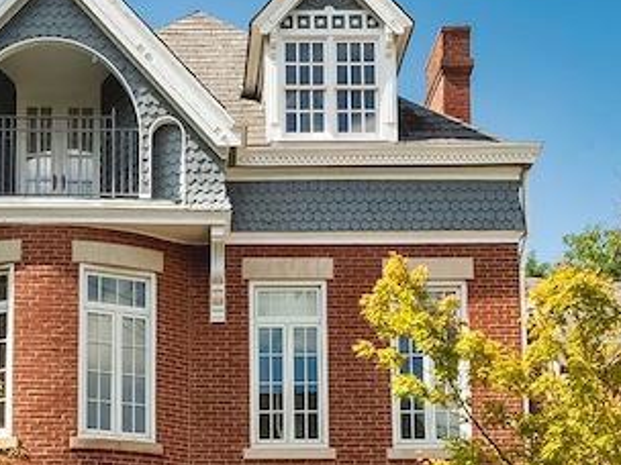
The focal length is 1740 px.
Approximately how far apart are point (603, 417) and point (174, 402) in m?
7.04

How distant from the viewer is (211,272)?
77.0 feet

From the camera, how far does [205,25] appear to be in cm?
2828

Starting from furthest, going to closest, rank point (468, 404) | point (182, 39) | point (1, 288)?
point (182, 39) > point (1, 288) > point (468, 404)

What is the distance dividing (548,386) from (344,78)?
7629mm

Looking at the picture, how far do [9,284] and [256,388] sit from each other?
3629 millimetres

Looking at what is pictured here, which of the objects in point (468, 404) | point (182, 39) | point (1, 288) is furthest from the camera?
point (182, 39)

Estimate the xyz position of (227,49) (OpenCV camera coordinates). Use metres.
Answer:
(-1.31, -2.90, 27.69)

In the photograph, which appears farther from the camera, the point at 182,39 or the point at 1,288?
the point at 182,39

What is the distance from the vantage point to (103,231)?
23092mm

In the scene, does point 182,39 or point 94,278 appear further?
point 182,39

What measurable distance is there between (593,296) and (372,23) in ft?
24.8

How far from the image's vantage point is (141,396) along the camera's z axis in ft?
75.8

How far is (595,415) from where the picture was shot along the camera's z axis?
1816 cm

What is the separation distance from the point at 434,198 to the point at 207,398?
4.17 m

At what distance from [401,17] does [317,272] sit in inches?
151

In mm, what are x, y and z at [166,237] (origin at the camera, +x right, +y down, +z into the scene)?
(-1950, 67, 23531)

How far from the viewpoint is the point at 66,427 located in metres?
22.3

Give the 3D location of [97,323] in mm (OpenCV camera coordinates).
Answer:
(-2831, 1204, 22965)

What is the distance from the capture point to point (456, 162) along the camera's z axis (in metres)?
24.0

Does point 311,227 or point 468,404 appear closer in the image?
point 468,404

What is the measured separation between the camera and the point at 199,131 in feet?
77.0

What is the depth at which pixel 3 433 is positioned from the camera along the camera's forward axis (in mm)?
22479
